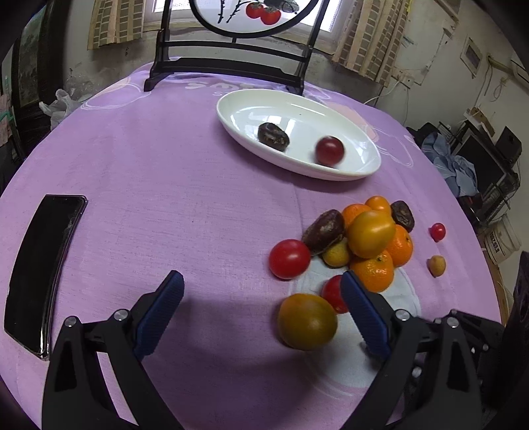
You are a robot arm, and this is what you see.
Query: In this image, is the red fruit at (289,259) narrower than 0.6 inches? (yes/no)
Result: no
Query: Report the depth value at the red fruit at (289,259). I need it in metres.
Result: about 0.140 metres
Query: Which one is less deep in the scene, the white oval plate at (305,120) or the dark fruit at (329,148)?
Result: the dark fruit
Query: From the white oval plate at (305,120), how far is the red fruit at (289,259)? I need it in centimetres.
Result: about 29.2 centimetres
